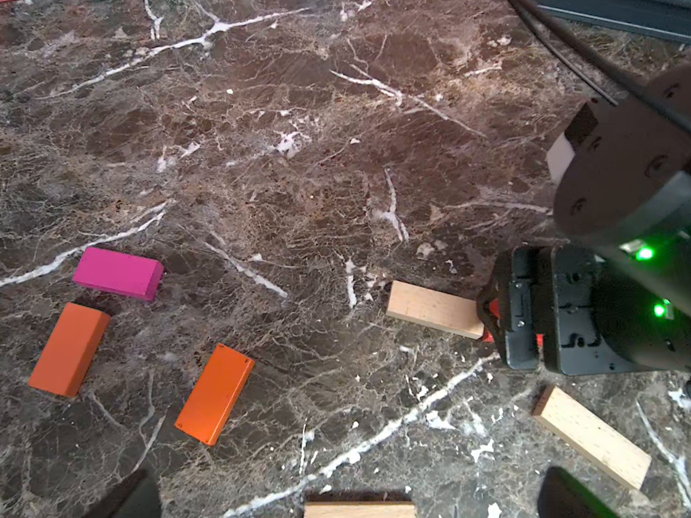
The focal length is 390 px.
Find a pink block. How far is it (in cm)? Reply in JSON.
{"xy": [111, 271], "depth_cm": 30.9}
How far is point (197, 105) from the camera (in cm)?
38.8
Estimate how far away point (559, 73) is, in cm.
41.3
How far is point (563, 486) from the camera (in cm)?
8.6
